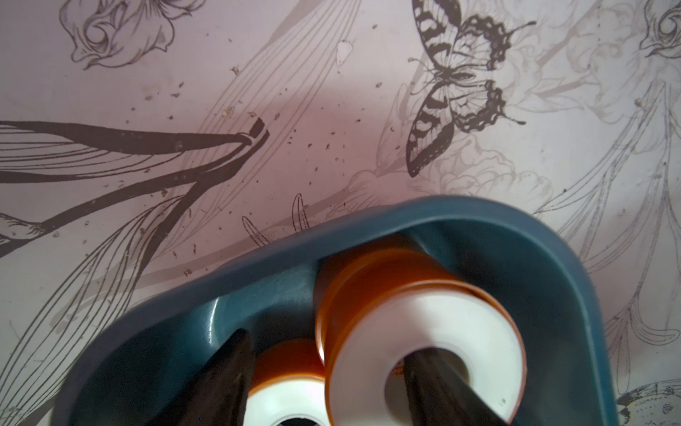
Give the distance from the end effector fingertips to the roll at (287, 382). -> 27 millimeters, roughly.
